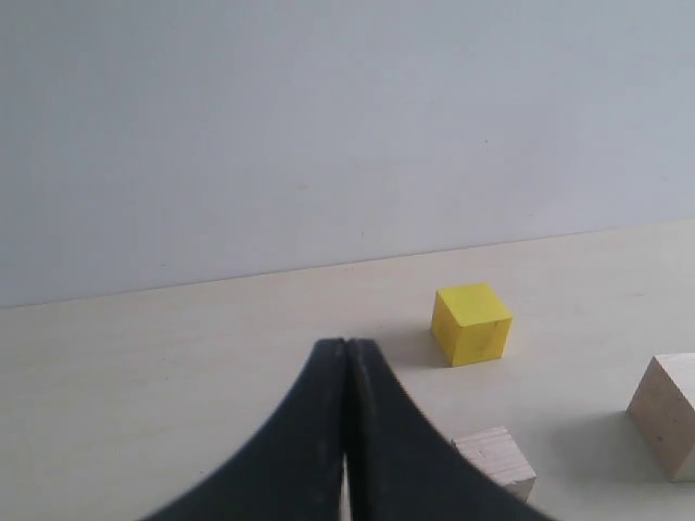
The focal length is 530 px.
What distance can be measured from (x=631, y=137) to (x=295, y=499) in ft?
2.58

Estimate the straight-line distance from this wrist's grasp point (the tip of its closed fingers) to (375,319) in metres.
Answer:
0.52

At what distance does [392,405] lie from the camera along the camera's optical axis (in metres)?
0.09

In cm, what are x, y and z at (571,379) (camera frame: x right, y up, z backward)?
(23.9, -15.1, -56.9)

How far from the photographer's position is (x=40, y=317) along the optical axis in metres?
0.62

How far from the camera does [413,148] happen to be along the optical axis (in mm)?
647

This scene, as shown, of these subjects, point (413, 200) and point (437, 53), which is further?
point (413, 200)

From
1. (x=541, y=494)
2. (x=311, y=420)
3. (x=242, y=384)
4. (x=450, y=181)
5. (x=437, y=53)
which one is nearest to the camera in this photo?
(x=311, y=420)

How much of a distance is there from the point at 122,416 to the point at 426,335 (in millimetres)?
326

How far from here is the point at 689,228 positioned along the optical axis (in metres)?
0.82

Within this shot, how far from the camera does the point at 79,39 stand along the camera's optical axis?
0.49 metres

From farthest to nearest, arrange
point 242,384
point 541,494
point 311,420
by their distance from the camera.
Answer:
point 242,384
point 541,494
point 311,420

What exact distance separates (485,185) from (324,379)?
648mm

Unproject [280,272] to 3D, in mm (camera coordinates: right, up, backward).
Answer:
(-85, -48, -699)

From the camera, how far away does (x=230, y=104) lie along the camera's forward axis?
1.841 ft

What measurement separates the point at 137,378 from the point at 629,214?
712mm

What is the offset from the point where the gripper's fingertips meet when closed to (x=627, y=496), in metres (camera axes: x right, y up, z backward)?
(0.240, -0.192, -0.344)

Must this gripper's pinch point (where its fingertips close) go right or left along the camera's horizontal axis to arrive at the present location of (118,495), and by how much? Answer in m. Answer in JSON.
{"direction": "left", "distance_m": 0.190}

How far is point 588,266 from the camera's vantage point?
2.408ft

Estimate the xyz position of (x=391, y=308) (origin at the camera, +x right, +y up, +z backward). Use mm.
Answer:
(56, -88, -650)

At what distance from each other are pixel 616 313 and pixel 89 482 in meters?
0.59

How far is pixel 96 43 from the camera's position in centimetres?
49.8

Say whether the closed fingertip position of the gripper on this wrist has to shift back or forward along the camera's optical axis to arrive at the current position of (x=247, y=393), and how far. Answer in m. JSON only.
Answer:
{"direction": "forward", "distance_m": 0.418}

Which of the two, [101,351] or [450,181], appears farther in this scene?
[450,181]

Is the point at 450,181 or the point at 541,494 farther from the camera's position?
the point at 450,181

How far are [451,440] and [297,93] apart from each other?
0.38 m

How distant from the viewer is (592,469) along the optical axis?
0.48 metres
